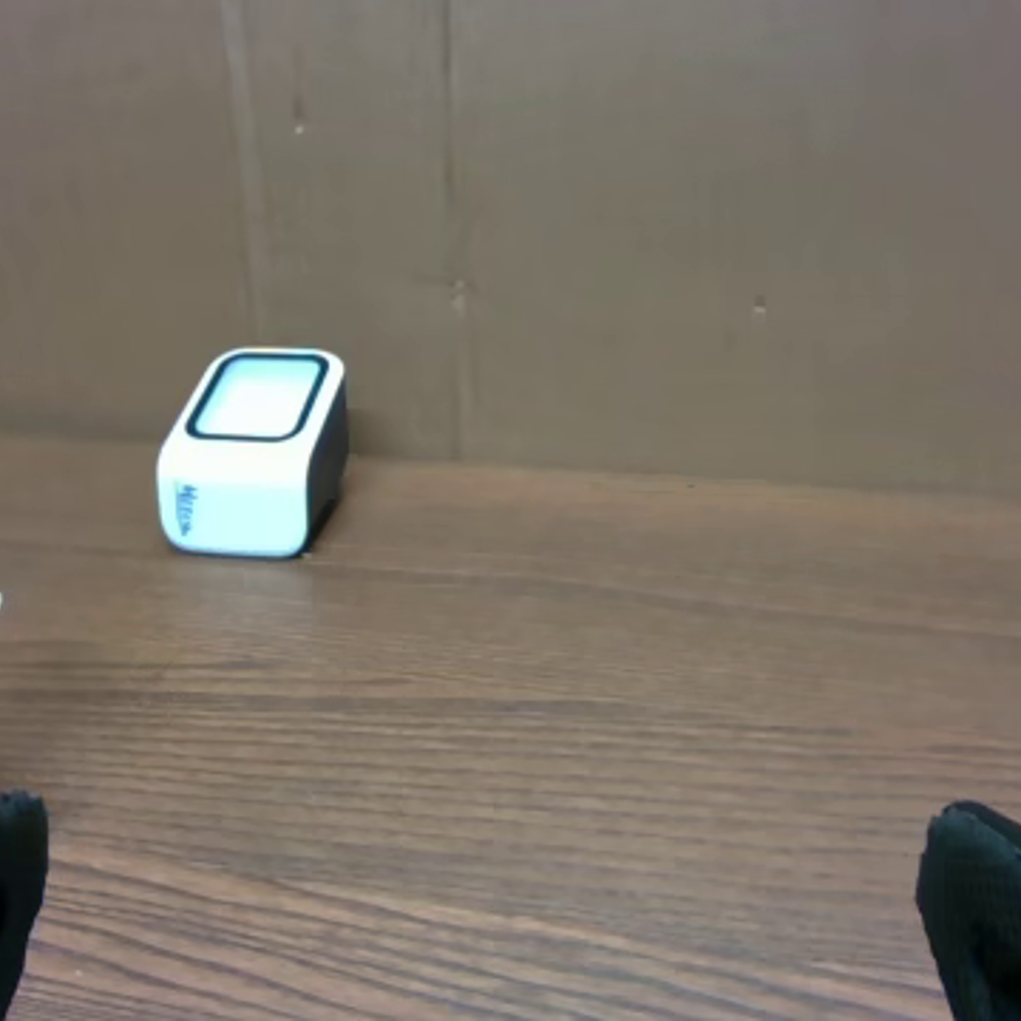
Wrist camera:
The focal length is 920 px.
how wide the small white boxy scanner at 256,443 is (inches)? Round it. 4in
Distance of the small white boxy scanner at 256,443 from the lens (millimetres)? 520mm
